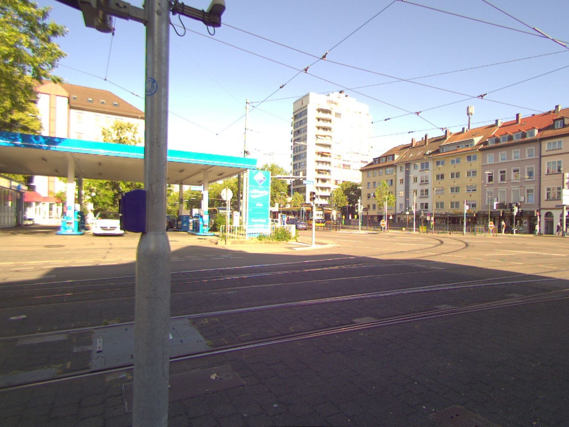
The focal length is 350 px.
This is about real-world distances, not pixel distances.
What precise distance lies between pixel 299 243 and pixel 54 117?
157 ft

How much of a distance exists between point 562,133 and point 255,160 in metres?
50.6

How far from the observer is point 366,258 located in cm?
1142

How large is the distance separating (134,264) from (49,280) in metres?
2.75

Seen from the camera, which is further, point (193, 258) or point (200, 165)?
point (200, 165)

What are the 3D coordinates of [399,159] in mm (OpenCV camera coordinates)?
(26069, -11601, 77673)

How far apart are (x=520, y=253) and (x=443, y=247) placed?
123 inches

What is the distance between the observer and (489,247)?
16175 mm

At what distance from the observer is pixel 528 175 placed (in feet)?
177

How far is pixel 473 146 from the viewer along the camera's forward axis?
202ft

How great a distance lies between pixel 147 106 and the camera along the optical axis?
1696 millimetres

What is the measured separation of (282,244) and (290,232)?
11.2 ft

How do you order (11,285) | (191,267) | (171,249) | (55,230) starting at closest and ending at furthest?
(11,285) < (191,267) < (171,249) < (55,230)

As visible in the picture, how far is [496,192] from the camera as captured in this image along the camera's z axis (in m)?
58.5

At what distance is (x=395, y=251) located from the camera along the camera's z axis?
1385cm

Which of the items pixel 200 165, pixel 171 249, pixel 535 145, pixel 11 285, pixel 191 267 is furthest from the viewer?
pixel 535 145

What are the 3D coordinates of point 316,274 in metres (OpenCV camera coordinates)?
(0.76, 1.39, 8.28)

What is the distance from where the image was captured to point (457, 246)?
1671 centimetres

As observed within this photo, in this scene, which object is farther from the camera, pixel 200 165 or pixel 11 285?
pixel 200 165

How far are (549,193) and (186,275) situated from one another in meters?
60.8

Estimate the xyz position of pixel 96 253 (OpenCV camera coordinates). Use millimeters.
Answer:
(-7078, 1451, 13727)

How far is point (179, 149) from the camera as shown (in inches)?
872
